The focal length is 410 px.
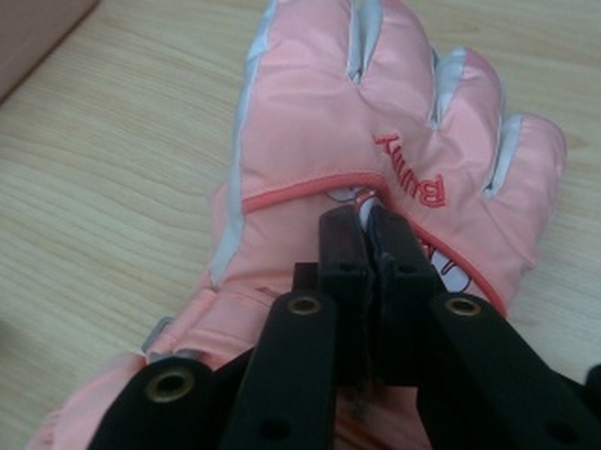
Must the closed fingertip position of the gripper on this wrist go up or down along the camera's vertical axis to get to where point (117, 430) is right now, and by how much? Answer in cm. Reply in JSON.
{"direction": "down", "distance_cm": 1.8}

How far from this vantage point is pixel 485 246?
12.0 centimetres

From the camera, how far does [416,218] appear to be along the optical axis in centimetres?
12.4

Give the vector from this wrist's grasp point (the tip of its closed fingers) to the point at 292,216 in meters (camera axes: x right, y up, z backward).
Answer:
(-0.016, 0.009, -0.010)

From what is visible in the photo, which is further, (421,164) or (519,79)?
(519,79)

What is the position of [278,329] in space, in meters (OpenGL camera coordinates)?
(-0.003, -0.017, -0.066)

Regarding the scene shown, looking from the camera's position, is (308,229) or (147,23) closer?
(308,229)

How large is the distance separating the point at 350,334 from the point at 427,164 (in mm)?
75

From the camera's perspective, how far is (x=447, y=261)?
0.116 m

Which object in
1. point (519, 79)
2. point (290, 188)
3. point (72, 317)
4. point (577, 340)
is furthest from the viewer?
point (519, 79)

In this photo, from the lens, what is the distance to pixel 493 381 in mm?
53

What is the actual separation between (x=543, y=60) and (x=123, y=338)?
25.1cm

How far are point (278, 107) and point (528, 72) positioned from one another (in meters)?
0.160

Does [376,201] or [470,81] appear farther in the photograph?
[470,81]

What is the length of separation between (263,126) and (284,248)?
38 mm

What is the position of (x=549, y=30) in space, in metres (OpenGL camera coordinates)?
(0.140, 0.109, -0.222)

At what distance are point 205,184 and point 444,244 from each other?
0.431ft

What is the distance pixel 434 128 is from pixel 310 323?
9.9cm

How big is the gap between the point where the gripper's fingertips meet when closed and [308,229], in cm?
1.6

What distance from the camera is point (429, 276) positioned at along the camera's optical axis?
7.6cm

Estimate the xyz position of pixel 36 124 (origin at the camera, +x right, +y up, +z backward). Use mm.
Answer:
(-157, 60, -248)

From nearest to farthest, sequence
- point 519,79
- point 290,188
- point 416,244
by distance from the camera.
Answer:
point 416,244 < point 290,188 < point 519,79

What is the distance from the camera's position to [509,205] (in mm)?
129

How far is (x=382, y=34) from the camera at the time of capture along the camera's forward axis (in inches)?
5.75

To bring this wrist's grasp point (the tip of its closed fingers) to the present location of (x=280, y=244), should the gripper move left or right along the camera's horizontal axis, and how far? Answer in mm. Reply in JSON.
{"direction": "left", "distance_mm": 20}

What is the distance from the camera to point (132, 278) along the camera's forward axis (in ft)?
0.630

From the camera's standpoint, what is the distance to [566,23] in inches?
8.76
